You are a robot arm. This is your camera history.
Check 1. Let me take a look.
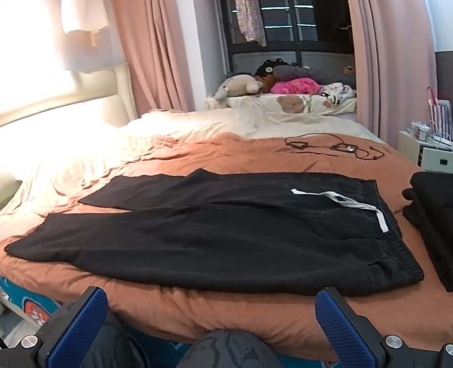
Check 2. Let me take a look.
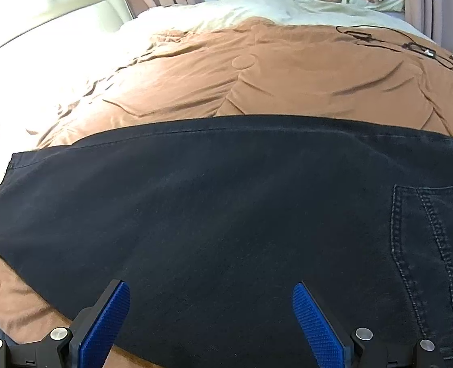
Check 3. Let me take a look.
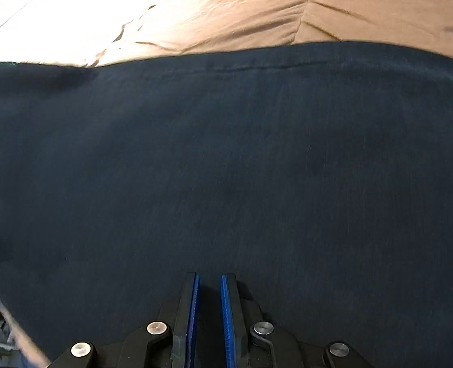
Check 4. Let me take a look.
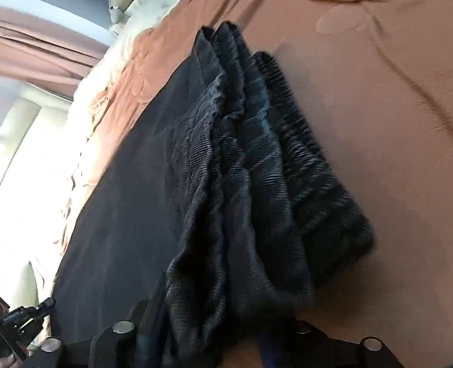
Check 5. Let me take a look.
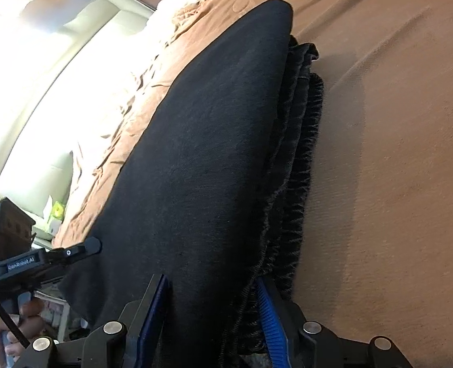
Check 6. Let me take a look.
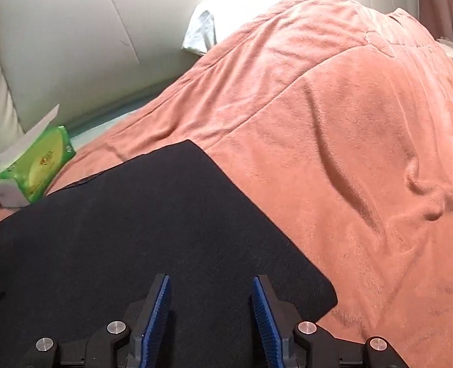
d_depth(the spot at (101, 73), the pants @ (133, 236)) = 0.20 m
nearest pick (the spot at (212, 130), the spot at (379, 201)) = The spot at (379, 201)
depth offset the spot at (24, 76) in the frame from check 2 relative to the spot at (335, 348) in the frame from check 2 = 0.59 m
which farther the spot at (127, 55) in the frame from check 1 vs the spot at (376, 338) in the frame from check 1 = The spot at (127, 55) in the frame from check 1
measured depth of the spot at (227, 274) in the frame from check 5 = 0.11 m
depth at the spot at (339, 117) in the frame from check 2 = 0.29 m
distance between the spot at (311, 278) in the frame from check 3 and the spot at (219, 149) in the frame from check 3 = 0.09 m
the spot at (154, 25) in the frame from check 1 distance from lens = 1.41 m
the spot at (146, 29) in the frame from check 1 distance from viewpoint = 1.45 m
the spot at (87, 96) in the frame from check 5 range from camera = 1.10 m
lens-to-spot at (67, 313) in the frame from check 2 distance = 0.17 m
